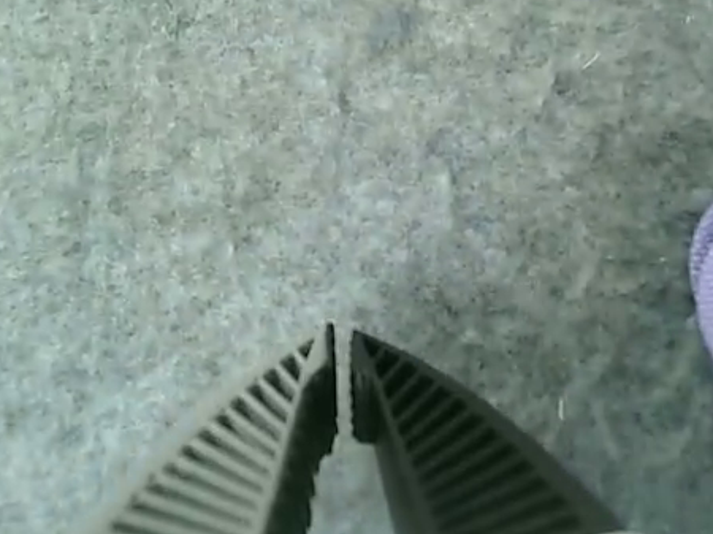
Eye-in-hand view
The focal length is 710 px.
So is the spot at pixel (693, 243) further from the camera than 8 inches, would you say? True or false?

False

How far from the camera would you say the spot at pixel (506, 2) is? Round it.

Approximately 7 inches

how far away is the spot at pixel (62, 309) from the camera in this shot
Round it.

Approximately 7 inches

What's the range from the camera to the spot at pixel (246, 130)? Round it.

Approximately 7 inches

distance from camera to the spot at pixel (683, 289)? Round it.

Approximately 6 inches

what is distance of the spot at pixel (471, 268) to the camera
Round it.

Approximately 6 inches

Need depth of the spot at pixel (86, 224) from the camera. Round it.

Approximately 7 inches

